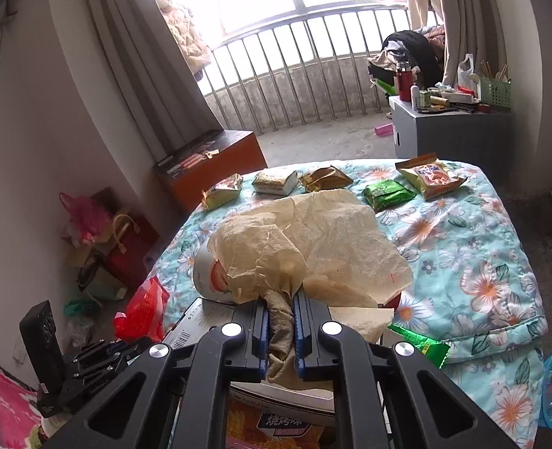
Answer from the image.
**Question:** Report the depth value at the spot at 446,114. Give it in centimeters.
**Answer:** 69.1 cm

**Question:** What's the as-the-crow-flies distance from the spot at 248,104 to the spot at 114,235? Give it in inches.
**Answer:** 69.8 in

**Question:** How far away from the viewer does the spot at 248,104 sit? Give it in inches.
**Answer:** 84.5 in

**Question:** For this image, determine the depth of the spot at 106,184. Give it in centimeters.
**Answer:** 109.6 cm

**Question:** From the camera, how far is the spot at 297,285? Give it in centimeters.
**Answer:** 10.1 cm

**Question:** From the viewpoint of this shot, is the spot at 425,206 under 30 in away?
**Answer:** Yes

